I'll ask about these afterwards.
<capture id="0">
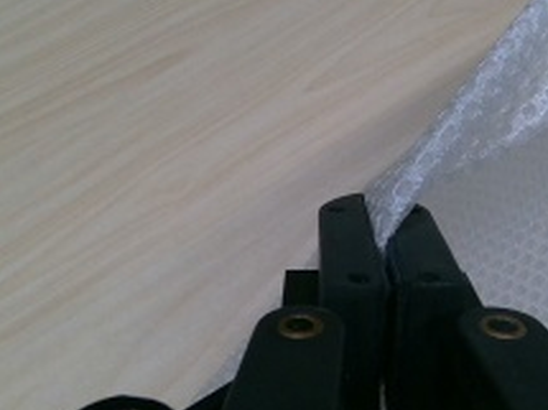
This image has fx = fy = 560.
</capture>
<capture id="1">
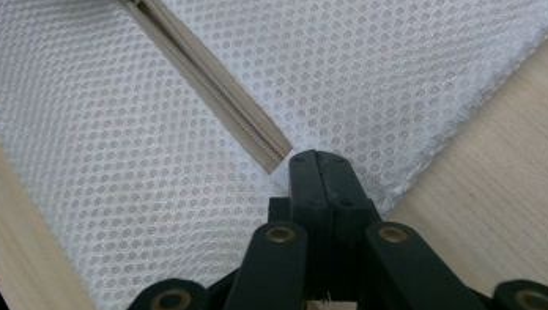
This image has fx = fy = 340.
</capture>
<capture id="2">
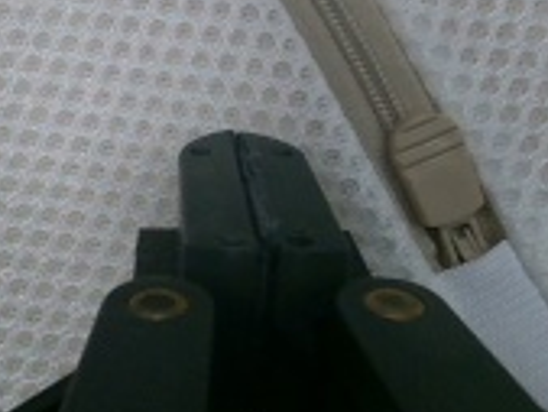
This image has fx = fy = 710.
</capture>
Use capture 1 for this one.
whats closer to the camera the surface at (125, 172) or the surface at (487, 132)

the surface at (487, 132)

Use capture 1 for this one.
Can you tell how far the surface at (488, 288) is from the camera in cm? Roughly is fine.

about 10 cm

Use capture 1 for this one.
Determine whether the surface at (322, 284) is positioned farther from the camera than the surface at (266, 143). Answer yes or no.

no

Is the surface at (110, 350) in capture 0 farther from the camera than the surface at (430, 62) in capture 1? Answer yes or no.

yes

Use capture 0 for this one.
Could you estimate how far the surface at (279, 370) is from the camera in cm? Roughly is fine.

about 7 cm

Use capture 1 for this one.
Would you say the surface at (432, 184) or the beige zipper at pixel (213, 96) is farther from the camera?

the beige zipper at pixel (213, 96)

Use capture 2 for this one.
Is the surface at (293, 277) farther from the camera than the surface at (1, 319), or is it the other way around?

the surface at (1, 319)

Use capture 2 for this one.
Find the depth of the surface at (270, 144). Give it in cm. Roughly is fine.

about 9 cm

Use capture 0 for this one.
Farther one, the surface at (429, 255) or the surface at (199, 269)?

the surface at (199, 269)

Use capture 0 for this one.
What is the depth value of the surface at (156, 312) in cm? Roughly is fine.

about 23 cm

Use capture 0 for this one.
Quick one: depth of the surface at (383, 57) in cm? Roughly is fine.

about 27 cm

